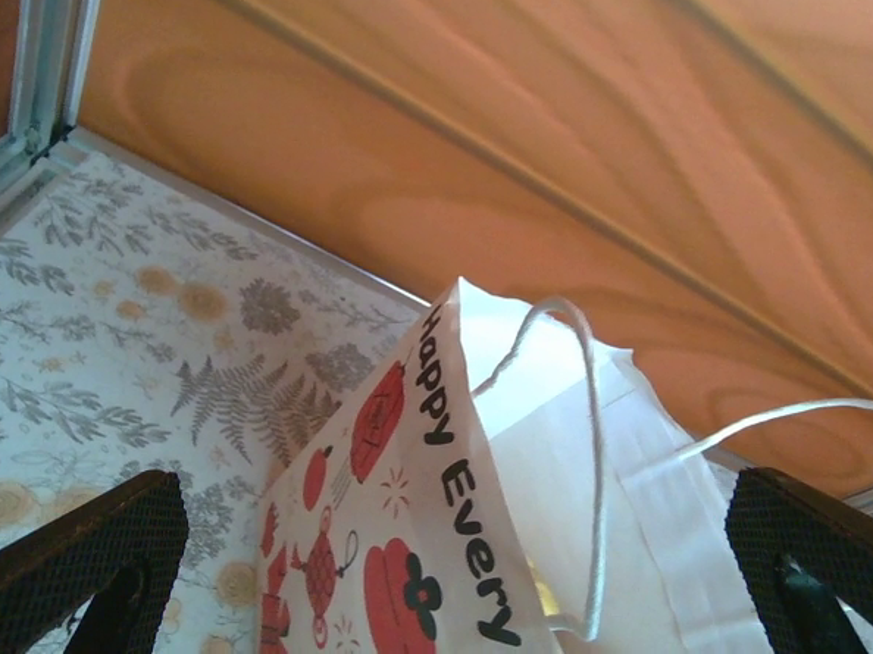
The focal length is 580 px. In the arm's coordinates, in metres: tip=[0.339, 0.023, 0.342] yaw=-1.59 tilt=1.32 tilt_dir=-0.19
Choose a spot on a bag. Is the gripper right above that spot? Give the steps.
Bag: at (460, 538)
Spot straight below the gripper: below the picture
Gap right in the picture ≈ 0.060 m
Gap up in the picture ≈ 0.039 m
Picture right, in the arm's axes = (cos(yaw), sin(yaw)) = (cos(-1.59), sin(-1.59)) = (-0.019, -1.000)
Picture up, in the arm's axes = (-sin(yaw), cos(yaw)) = (1.000, -0.019)
Move = gap right × picture right + gap up × picture up = 0.060 × (-0.019, -1.000) + 0.039 × (1.000, -0.019) = (0.038, -0.061) m
New position = tip + move = (0.339, 0.023) + (0.038, -0.061) = (0.377, -0.038) m
Length of the move = √(0.038² + (-0.061)²) = 0.072 m
Lined up (within 0.02 m)? 0.072 ≥ 0.02, so no
